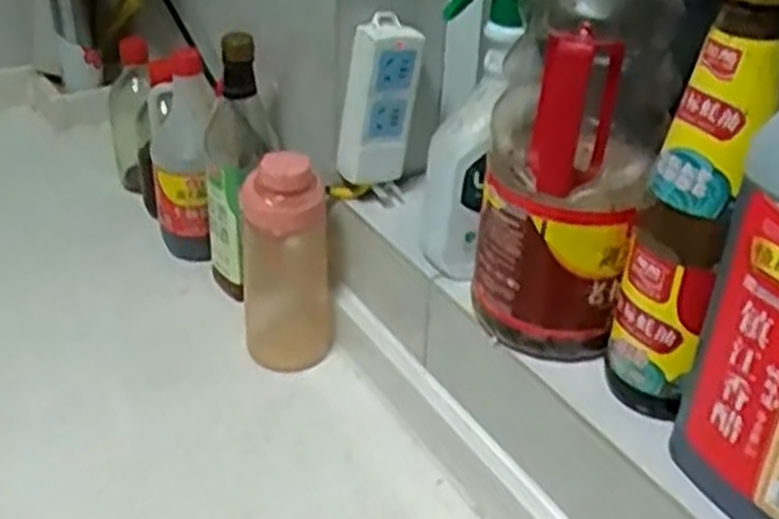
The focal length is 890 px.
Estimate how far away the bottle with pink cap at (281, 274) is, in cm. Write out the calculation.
Edges: (281, 149), (293, 372)
Actual span ≈ 19.0 cm
Apparent span = √((293 − 281)² + (372 − 149)²) = 223 px
Depth = focal length × actual span ÷ apparent span = 890 × 19.0 ÷ 223 = 75.8 cm
